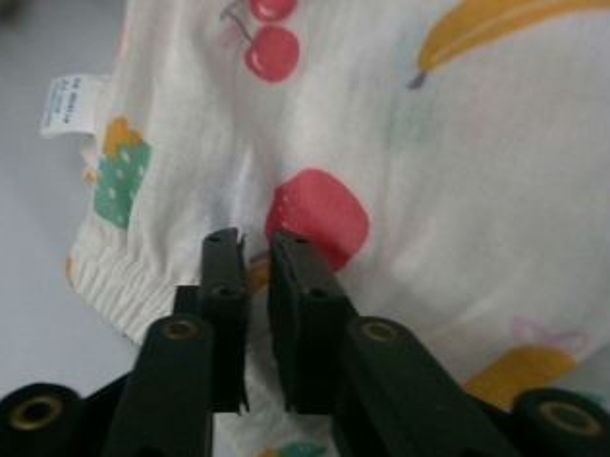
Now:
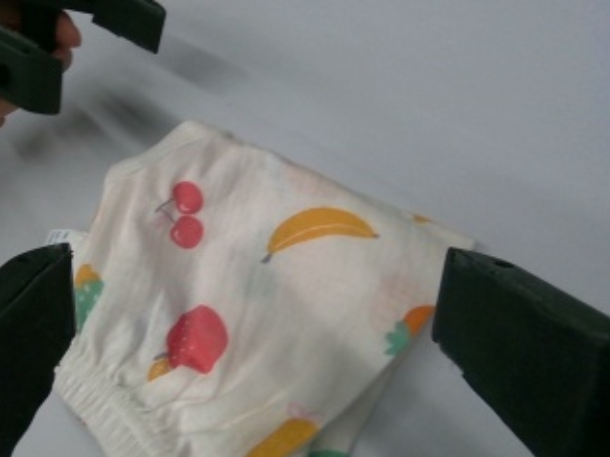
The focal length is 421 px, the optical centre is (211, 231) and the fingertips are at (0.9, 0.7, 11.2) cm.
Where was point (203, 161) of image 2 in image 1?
out of view
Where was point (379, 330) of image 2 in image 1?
out of view
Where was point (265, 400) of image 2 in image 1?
[456, 313]
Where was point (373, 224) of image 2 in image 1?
out of view
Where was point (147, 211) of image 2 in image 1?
[208, 16]
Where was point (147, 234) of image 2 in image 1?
[212, 57]
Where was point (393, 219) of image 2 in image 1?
out of view
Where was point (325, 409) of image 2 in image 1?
[590, 329]
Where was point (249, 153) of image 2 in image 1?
out of view
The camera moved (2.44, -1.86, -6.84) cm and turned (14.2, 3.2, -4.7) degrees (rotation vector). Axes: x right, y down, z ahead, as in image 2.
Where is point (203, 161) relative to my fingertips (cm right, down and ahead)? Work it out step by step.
Match in image 1: out of view, so can't triangulate
Depth ≈ 20.0 cm
Right of the camera = (x − centre x) × depth ÷ focal length = (203 − 211) × 20.0 ÷ 421 = -0.4 cm
Down from the camera = (y − centre y) × depth ÷ focal length = (161 − 231) × 20.0 ÷ 421 = -3.3 cm
Offset = (right, down, depth) − fingertips = (-0.4, -3.3, 20.0) − (0.9, 0.7, 11.2) = (-1.3, -4.0, 8.8) cm
Between the fingers? no
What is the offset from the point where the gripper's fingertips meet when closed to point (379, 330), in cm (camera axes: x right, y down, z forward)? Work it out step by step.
Match in image 1: out of view, so can't triangulate
Depth ≈ 15.2 cm
Right of the camera = (x − centre x) × depth ÷ focal length = (379 − 211) × 15.2 ÷ 421 = 6.1 cm
Down from the camera = (y − centre y) × depth ÷ focal length = (330 − 231) × 15.2 ÷ 421 = 3.6 cm
Offset = (right, down, depth) − fingertips = (6.1, 3.6, 15.2) − (0.9, 0.7, 11.2) = (5.2, 2.9, 4.0) cm
Between the fingers? no
